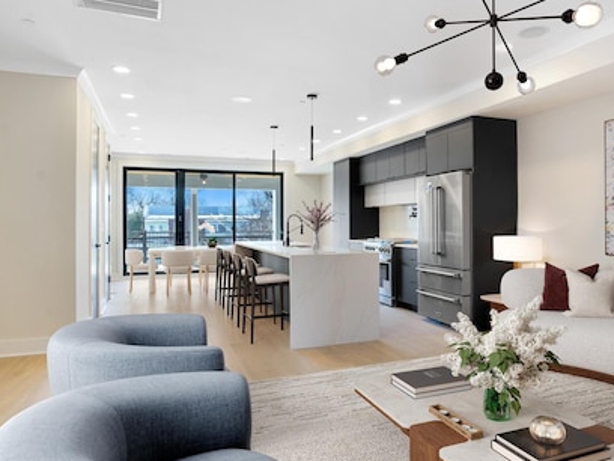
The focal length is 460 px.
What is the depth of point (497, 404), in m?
2.09
